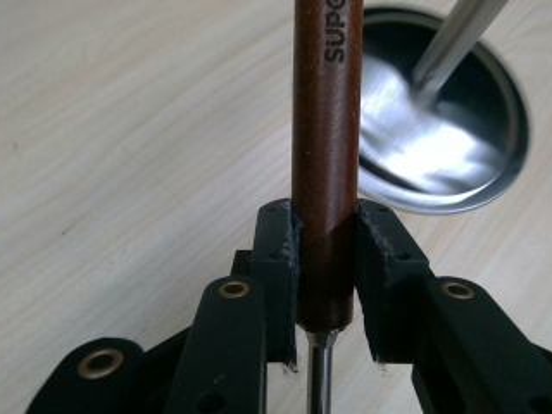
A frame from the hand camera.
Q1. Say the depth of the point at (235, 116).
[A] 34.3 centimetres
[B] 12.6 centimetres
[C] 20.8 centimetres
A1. C

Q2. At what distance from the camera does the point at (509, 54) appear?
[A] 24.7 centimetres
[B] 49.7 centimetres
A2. A

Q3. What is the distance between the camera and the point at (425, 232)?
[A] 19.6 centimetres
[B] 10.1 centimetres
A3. A

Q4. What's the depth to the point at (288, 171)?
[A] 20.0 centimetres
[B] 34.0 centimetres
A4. A

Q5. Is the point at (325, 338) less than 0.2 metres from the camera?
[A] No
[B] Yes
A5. B

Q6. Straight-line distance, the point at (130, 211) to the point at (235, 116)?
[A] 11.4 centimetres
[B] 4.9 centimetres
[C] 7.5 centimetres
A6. C

